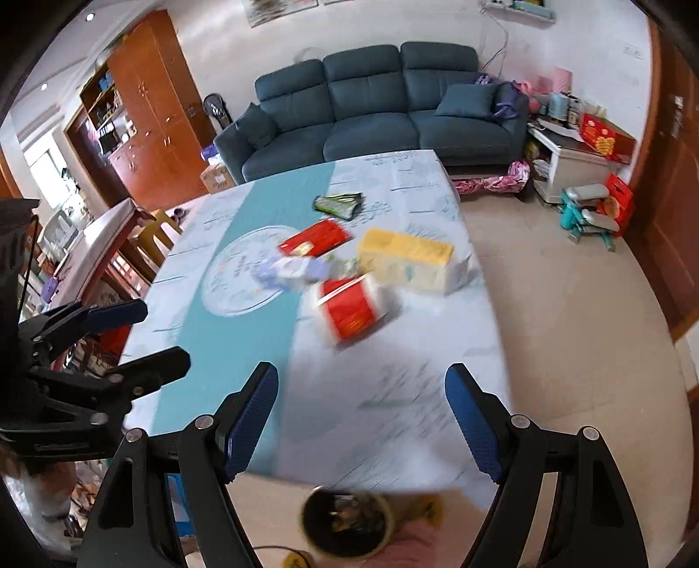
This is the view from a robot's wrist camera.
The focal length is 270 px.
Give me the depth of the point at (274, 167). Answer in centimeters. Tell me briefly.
Looking through the camera, the point at (274, 167) is about 146.0 cm away.
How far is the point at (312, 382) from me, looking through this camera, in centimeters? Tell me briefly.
The point at (312, 382) lies at roughly 27.9 cm from the camera.
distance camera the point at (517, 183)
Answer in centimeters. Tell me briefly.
The point at (517, 183) appears at a camera distance of 125.1 cm.
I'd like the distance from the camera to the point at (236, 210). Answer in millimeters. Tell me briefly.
Along the camera's viewing axis, the point at (236, 210) is 552 mm out.
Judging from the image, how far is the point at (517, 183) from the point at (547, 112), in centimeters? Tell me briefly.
Measured point to point, the point at (517, 183) and the point at (547, 112) are 72.3 cm apart.
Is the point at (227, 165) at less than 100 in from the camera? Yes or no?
Yes
